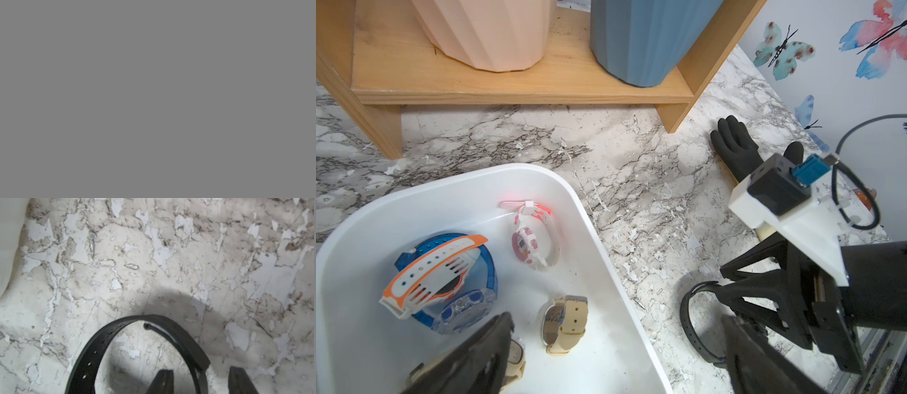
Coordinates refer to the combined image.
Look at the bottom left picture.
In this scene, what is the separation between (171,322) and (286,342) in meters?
0.063

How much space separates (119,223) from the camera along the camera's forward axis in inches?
4.97

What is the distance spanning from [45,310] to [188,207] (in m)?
0.113

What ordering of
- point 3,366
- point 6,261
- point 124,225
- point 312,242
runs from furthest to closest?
point 3,366
point 6,261
point 124,225
point 312,242

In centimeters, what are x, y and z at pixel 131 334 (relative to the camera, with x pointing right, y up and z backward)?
(-1.4, -2.1, -13.8)

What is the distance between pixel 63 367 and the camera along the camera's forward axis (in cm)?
16.0

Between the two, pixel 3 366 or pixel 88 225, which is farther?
pixel 3 366

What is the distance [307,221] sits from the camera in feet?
0.300

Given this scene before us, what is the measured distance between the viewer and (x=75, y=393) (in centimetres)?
12.8

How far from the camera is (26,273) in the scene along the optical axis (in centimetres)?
15.5

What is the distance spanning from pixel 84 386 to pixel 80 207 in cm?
9.7

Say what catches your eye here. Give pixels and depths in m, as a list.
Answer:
- watch (85, 369): 0.129 m

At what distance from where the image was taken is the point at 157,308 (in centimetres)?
12.9

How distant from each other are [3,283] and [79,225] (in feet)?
0.196

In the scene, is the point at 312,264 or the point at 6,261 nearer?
the point at 312,264

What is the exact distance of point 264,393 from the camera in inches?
4.59

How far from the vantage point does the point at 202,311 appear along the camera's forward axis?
0.392ft

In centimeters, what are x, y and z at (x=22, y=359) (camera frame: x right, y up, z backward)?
(-9.0, -3.8, -17.0)
